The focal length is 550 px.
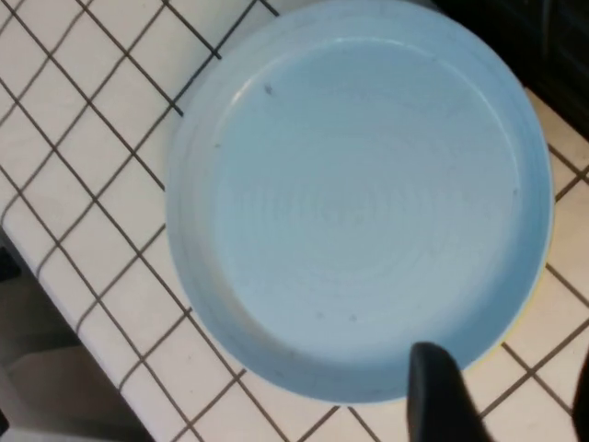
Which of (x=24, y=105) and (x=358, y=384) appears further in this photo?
(x=24, y=105)

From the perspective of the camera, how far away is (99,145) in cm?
40.4

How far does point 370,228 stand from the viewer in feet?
1.03

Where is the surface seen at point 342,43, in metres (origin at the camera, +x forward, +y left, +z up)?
(0.309, -0.031, 0.102)

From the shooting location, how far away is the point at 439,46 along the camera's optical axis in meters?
0.29

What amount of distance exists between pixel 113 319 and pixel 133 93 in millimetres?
161

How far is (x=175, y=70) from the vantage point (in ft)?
1.26

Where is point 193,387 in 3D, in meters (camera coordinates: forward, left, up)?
(0.372, 0.062, -0.107)

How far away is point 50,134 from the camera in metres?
0.42

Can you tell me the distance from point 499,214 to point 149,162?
232 mm

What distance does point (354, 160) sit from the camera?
31.6 centimetres

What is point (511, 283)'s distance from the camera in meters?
0.28

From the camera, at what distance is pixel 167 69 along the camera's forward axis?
38.5 centimetres

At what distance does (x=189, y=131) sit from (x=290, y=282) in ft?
0.36

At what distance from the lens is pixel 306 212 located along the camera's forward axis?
326 mm

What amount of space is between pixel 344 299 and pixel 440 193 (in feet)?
0.26

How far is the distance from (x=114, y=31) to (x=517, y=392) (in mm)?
352

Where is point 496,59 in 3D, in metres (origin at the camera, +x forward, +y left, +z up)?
(0.273, -0.102, 0.082)

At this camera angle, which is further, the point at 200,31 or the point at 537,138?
the point at 200,31

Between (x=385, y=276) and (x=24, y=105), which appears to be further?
(x=24, y=105)

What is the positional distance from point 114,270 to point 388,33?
244 mm
